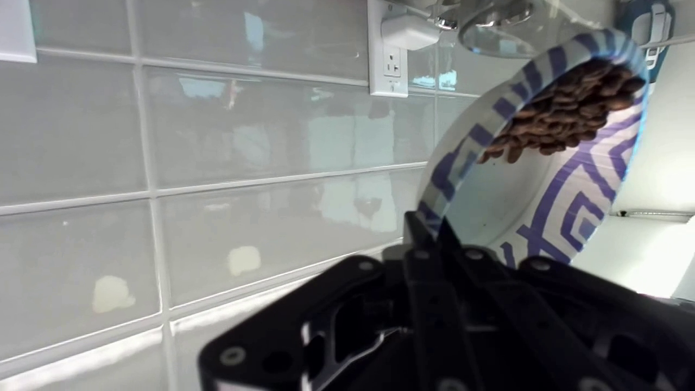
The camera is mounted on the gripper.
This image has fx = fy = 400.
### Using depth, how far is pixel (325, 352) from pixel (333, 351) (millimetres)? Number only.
5

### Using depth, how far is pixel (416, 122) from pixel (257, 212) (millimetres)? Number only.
267

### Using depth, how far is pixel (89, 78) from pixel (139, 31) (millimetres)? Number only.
53

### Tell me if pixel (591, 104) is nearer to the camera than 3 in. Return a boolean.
False

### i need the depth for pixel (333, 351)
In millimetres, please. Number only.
108

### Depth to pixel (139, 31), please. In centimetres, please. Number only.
30.4

